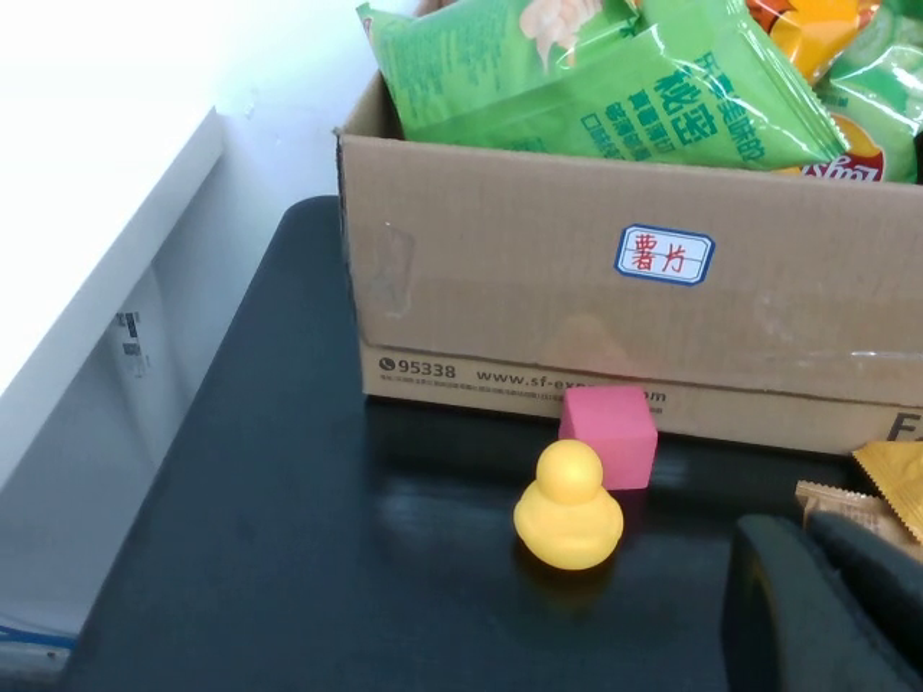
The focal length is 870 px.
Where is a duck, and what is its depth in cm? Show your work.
Position in the image: (568, 522)
Edge pixels: (548, 562), (599, 457)
Apparent size = sqrt((599 - 548)^2 + (562 - 457)^2) = 117 px
Real size ≈ 5.0 cm
Depth = focal length * real size / apparent size = 870 * 5.0 / 117 = 37.2 cm
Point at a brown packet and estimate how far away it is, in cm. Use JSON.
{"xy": [867, 511], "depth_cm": 38.0}
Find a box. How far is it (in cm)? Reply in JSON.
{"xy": [752, 296], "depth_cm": 36.2}
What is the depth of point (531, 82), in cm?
33.9
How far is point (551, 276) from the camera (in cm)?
37.3
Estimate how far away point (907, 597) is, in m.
0.088
